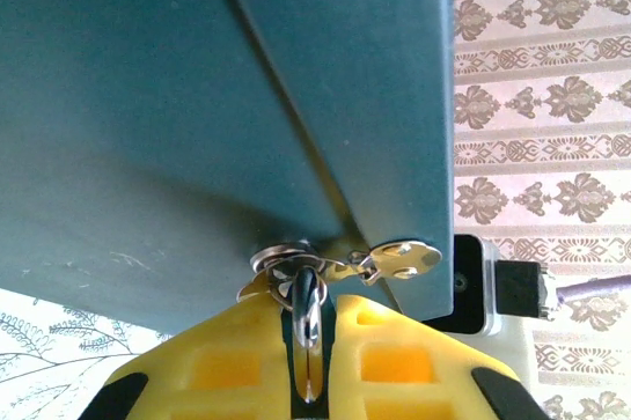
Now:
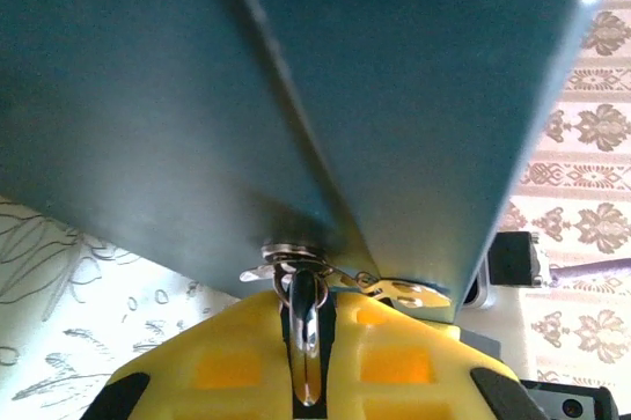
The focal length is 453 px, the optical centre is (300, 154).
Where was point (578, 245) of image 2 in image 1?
[560, 218]
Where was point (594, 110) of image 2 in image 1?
[562, 83]
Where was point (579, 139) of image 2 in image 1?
[550, 113]
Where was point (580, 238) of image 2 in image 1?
[562, 211]
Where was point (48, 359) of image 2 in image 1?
out of view
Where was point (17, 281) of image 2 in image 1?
out of view
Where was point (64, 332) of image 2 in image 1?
out of view
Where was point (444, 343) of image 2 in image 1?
on the gripper
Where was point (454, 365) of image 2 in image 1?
on the gripper
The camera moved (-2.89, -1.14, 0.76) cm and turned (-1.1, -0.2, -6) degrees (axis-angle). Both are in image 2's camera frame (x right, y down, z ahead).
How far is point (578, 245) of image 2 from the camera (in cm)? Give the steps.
Same point in image 1: (560, 218)
Lens distortion: small
With the camera's turn undone = (560, 218) rotated by (1.1, 0.2, 6) degrees = (554, 236)
Disparity in x = 554 - 578 = -24 px
Pixels from centre = 554 - 300 = 254 px
Depth = (focal length × move right - pixels from centre × move ahead) / disparity = (453 × (-2.89) - 254 × 0.76) / (-24) = (-1309.17 - 193.04) / (-24) = -1502.21 / (-24) = 62.6 cm
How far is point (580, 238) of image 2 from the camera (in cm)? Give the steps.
Same point in image 1: (562, 211)
Lens distortion: small
With the camera's turn undone = (562, 211) rotated by (1.1, 0.2, 6) degrees = (556, 229)
Disparity in x = 556 - 580 = -24 px
Pixels from centre = 556 - 300 = 256 px
Depth = (focal length × move right - pixels from centre × move ahead) / disparity = (453 × (-2.89) - 256 × 0.76) / (-24) = (-1309.17 - 194.56) / (-24) = -1503.73 / (-24) = 62.7 cm
